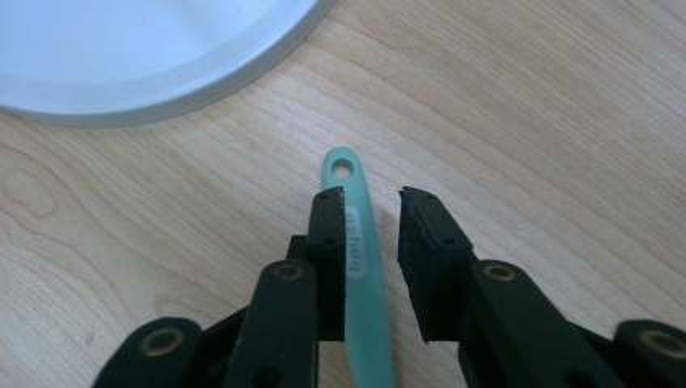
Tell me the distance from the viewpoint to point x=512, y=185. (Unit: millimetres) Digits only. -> 132
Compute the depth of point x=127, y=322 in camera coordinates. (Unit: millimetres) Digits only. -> 123
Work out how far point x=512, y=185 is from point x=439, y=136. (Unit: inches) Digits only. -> 1.3
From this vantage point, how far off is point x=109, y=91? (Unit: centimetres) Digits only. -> 12.7
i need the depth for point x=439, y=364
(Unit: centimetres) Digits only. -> 12.1
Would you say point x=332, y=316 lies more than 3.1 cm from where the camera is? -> yep
